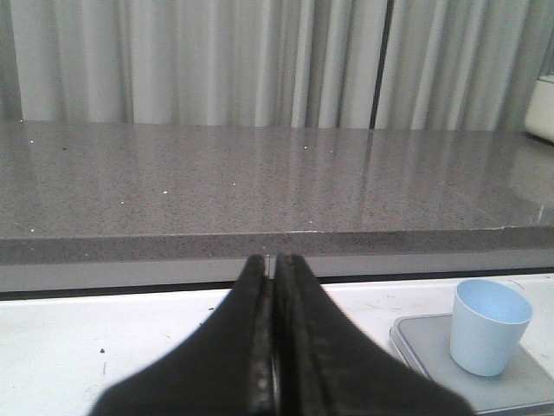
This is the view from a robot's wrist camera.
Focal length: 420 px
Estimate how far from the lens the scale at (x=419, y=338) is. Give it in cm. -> 51.2 cm from the camera.
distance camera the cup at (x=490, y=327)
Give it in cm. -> The depth is 42.9 cm.
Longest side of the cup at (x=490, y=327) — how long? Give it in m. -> I make the cup at (x=490, y=327) about 0.102 m.
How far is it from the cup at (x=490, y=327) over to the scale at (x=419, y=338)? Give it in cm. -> I get 10.2 cm.
